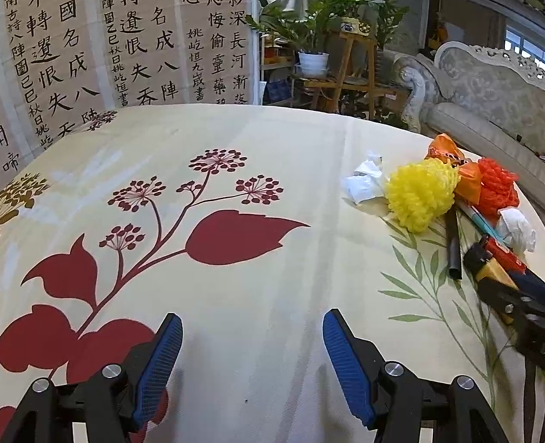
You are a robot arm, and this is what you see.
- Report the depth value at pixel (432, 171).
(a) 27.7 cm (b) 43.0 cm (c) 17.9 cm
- c
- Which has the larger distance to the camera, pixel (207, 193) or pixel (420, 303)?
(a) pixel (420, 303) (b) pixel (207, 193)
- b
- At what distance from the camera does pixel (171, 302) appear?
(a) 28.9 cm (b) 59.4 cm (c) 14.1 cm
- c
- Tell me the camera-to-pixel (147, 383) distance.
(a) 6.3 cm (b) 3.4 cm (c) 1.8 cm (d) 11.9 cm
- a
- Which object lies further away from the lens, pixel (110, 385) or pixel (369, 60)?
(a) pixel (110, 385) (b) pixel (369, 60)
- b
